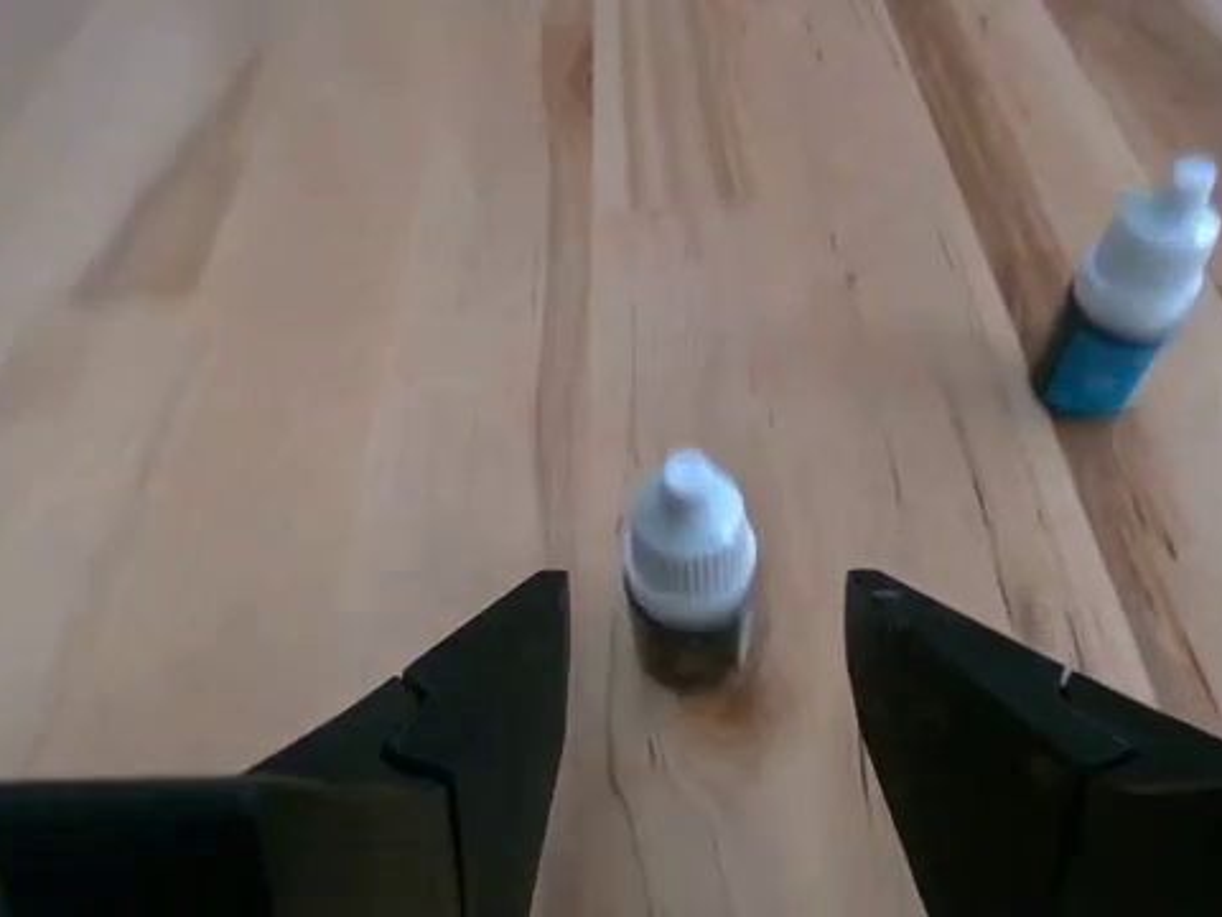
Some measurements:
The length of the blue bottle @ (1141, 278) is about 49 millimeters.
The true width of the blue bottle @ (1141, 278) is 17 millimeters.
